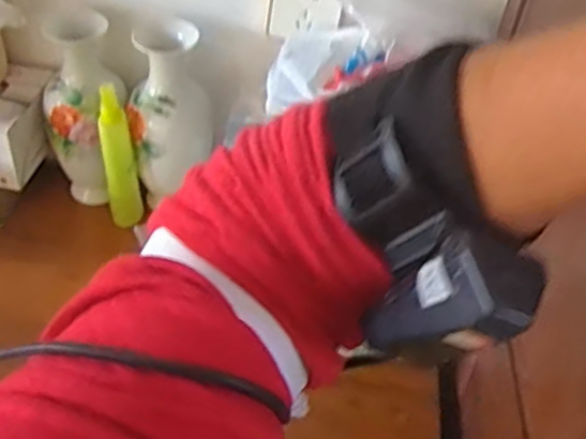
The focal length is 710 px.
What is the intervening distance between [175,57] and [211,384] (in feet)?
1.971

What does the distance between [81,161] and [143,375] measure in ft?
2.188

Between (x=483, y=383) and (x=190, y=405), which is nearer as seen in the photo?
(x=190, y=405)

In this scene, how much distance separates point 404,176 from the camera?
0.255m

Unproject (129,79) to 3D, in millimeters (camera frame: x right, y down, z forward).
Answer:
(-201, -171, 858)

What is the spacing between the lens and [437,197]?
0.849ft

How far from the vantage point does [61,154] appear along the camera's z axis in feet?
2.846

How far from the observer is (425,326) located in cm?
25.3

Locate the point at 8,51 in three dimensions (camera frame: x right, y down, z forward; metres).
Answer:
(-0.343, -0.202, 0.834)

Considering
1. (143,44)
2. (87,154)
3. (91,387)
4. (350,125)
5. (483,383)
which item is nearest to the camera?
(91,387)

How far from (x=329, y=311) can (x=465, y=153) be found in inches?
3.31

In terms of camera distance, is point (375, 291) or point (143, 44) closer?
point (375, 291)

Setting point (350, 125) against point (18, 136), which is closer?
point (350, 125)

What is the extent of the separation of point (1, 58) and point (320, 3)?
0.375 metres

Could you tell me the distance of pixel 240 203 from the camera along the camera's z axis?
0.284 meters

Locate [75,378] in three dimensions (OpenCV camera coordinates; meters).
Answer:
(-0.073, 0.053, 0.236)

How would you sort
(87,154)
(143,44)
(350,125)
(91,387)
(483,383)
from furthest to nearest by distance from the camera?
(87,154)
(143,44)
(483,383)
(350,125)
(91,387)

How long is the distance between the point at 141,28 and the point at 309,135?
1.817 feet

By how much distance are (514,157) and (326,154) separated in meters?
0.071

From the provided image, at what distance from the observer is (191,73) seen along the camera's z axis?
85.5cm

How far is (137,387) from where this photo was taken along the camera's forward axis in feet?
0.792

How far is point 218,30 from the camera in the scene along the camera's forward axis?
849mm

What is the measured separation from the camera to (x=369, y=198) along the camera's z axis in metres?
0.262
